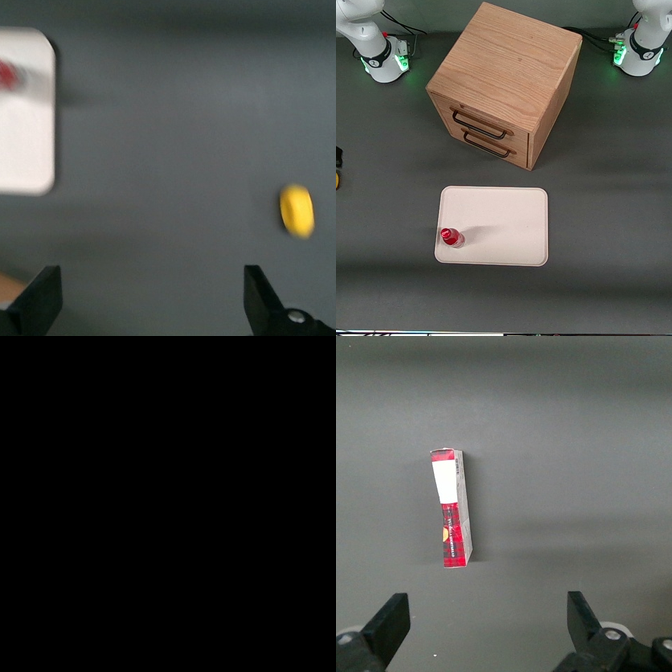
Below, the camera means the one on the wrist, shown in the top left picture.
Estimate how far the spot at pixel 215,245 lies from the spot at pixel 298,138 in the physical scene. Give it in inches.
9 inches.
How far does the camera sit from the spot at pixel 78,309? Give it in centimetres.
58 centimetres.
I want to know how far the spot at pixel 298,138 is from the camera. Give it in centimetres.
54 centimetres.
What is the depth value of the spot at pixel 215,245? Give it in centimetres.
57 centimetres.
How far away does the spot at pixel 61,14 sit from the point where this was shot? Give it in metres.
0.50 metres.
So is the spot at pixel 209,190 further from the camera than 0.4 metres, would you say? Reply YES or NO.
YES.
